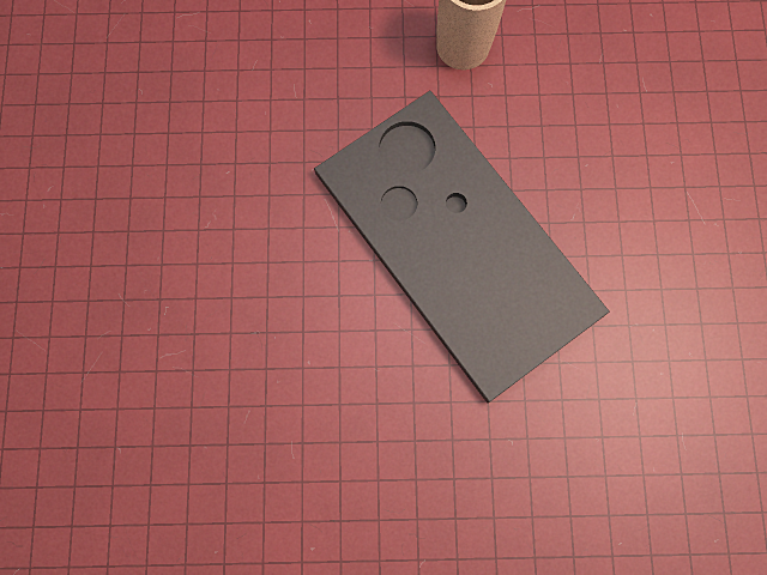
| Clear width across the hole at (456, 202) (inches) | 0.5 |
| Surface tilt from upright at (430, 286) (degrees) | 90 |
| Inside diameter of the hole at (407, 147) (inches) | 1.4 |
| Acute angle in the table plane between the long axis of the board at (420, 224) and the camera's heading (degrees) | 35 |
